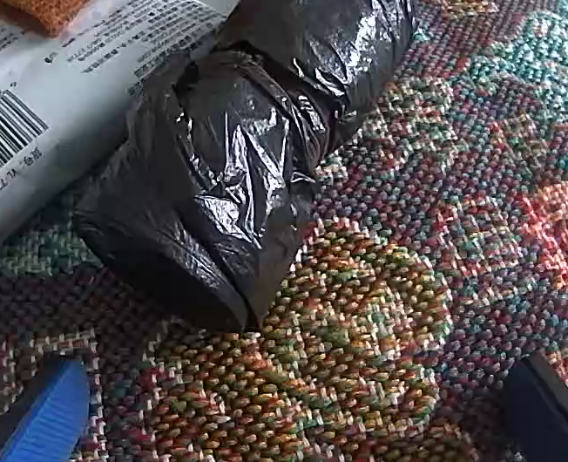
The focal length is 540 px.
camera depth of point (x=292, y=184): 109 mm
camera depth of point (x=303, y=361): 116 mm
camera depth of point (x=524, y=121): 150 mm
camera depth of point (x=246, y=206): 100 mm
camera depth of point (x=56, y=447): 93 mm
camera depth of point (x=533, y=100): 154 mm
